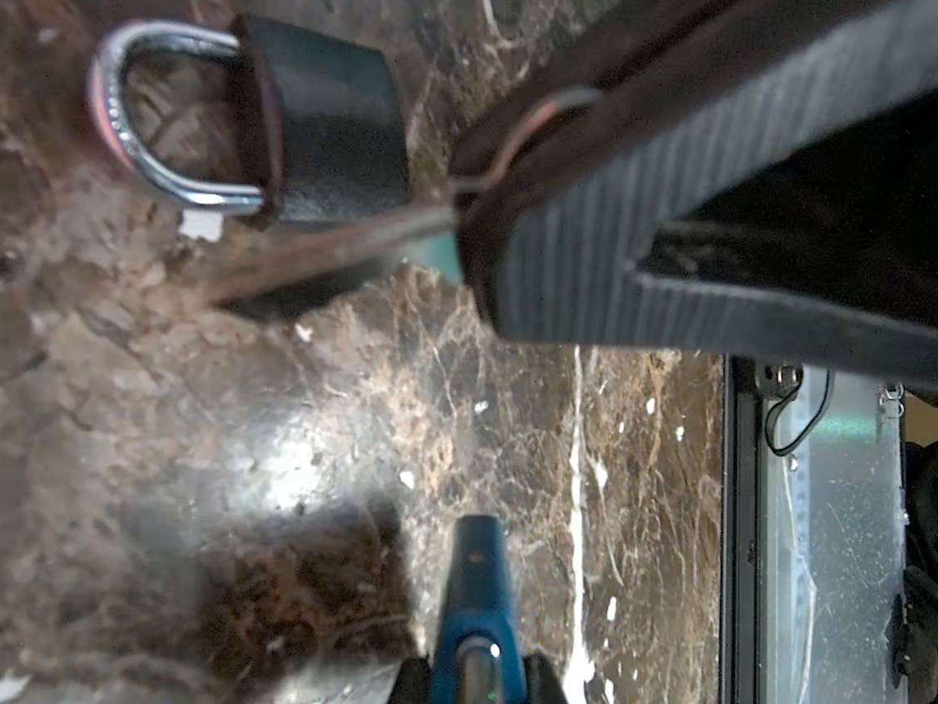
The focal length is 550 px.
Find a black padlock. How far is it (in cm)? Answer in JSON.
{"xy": [319, 135], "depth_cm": 9.3}
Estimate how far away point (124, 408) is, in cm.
8.3
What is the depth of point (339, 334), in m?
0.109
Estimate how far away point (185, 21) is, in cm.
8.4
